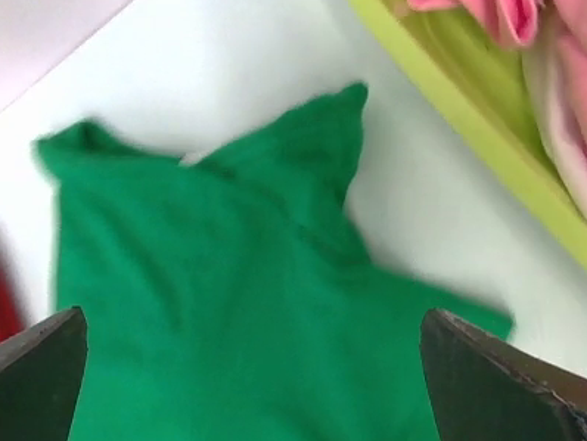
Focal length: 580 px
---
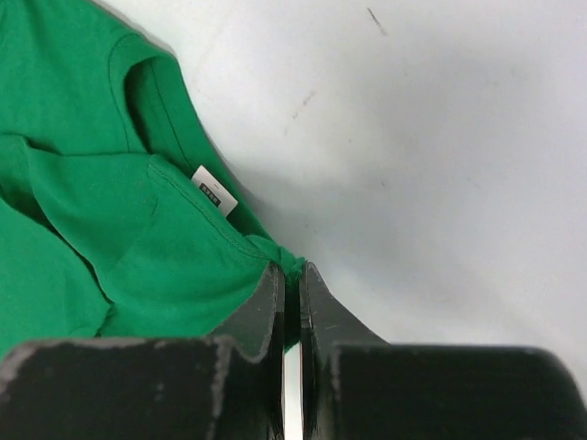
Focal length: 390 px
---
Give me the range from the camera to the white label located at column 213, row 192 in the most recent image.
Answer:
18.8 cm, roughly.
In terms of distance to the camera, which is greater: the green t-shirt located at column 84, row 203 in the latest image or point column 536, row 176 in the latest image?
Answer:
the green t-shirt located at column 84, row 203 in the latest image
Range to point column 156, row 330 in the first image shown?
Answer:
Looks like 30.3 cm.
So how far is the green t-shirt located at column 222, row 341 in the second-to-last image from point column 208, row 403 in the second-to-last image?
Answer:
Somewhere around 3.4 cm.
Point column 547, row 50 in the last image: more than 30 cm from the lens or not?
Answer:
No
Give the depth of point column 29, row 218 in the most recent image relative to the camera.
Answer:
Looks like 27.1 cm.
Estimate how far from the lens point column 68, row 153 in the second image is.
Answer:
That's 24.3 cm.
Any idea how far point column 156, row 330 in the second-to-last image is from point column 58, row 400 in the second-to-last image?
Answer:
~18.2 cm
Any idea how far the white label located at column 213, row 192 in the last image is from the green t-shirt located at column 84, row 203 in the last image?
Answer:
About 10.2 cm apart.
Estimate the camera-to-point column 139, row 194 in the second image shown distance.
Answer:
Estimated at 21.7 cm.
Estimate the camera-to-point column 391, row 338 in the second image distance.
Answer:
Point column 391, row 338 in the second image sits about 18.9 cm away.
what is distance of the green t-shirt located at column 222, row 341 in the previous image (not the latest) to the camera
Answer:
I'd estimate 29.1 cm.
